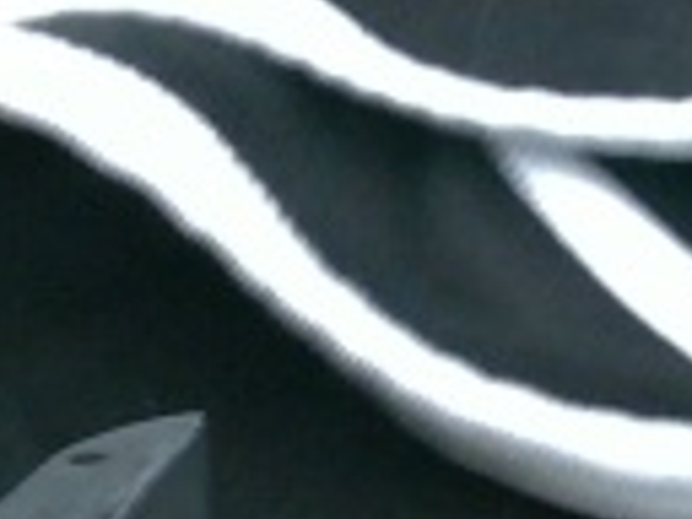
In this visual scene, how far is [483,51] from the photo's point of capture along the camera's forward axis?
16.8 centimetres

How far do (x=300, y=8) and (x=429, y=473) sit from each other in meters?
0.083

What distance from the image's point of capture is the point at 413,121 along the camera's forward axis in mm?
154

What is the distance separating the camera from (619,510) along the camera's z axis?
9.7 cm

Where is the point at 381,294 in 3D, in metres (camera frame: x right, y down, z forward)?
(0.004, 0.004, 0.124)

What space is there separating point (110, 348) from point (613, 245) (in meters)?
0.057

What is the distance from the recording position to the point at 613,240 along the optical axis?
0.138m

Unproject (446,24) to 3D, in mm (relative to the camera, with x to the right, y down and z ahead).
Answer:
(15, -33, 173)

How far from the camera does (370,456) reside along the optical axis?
111 mm

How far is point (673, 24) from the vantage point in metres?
0.170

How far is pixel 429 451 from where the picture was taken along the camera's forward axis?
11.1cm

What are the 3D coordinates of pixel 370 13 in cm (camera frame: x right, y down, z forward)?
(0.4, -3.5, 17.5)

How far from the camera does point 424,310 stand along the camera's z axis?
123 millimetres

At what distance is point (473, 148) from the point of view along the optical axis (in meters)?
0.151

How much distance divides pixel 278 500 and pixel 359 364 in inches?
0.60

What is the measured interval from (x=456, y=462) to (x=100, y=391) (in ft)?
0.119
